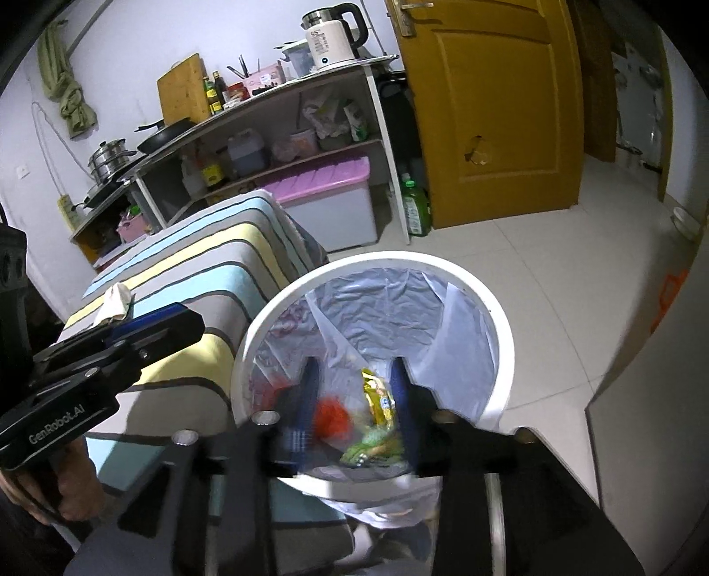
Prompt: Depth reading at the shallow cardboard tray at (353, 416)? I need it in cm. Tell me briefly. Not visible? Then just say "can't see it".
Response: can't see it

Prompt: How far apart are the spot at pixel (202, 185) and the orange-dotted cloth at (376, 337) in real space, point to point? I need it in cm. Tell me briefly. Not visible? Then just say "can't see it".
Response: can't see it

